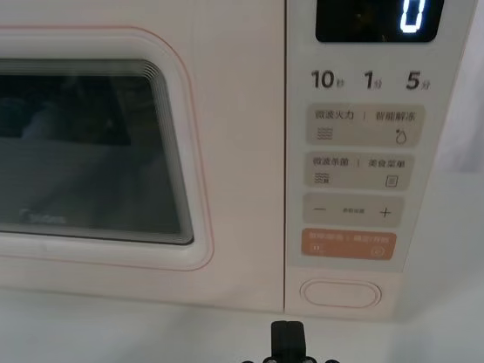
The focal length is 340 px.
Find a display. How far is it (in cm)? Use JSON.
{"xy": [349, 21], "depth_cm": 15.1}
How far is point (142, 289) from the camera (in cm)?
27.7
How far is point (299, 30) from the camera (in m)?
0.155
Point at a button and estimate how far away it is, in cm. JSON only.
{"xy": [323, 292], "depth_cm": 25.0}
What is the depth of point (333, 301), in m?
0.254
